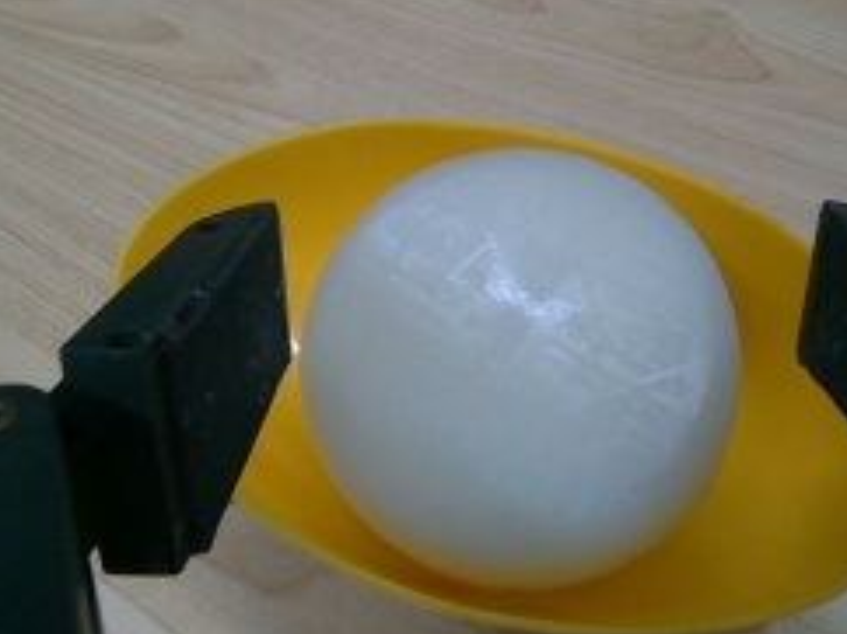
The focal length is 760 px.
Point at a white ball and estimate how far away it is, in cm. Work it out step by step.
Location: (523, 341)
Edge pixels: (302, 369), (736, 369)
Apparent size = 736 − 302 = 434 px
Physical size ≈ 6.0 cm
Distance from the camera = focal length × physical size / apparent size = 760 × 6.0 / 434 = 10.5 cm
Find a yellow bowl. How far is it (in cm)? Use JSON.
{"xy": [799, 523], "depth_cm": 10.0}
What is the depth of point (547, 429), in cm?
10.0
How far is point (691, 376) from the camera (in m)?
0.104
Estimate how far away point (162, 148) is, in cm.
21.1
